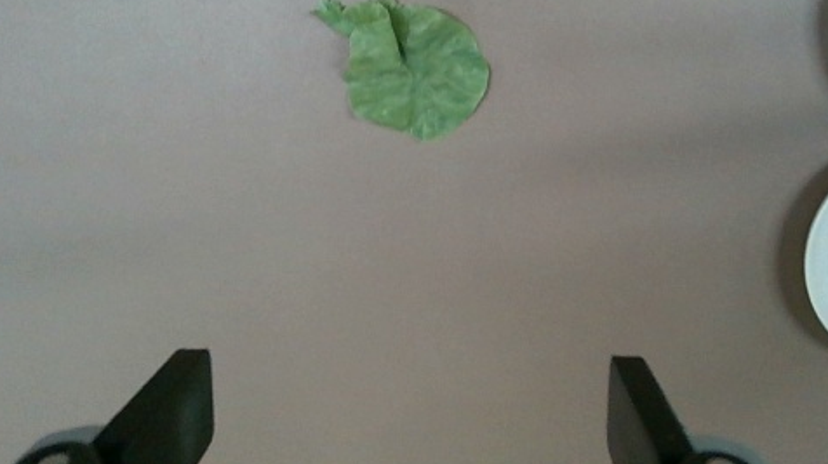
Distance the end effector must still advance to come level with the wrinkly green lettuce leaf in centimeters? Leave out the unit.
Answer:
38.5
